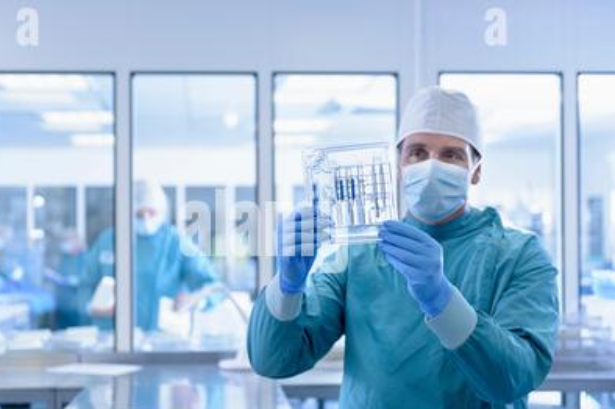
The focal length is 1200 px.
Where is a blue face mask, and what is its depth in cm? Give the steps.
Pixel: (434, 189)
Edge pixels: (403, 194), (467, 183)
Span in the image = √((467 − 403)² + (194 − 183)²) = 65 px
Real span ≈ 14.9 cm
Depth = focal length × real span / span in the image = 1200 × 14.9 / 65 = 275.1 cm
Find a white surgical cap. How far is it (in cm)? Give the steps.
Pixel: (442, 116)
Edge pixels: (406, 110), (479, 125)
Span in the image = √((479 − 406)² + (125 − 110)²) = 75 px
Real span ≈ 17.4 cm
Depth = focal length × real span / span in the image = 1200 × 17.4 / 75 = 278.4 cm
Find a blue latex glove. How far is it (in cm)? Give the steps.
Pixel: (417, 264)
Edge pixels: (391, 220), (444, 308)
Span in the image = √((444 − 391)² + (308 − 220)²) = 103 px
Real span ≈ 21.1 cm
Depth = focal length × real span / span in the image = 1200 × 21.1 / 103 = 245.8 cm
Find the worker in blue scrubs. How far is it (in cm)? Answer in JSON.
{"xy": [420, 312], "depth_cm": 272.7}
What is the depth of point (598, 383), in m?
2.63
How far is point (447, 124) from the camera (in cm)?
279.1
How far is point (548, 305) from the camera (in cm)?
264.9
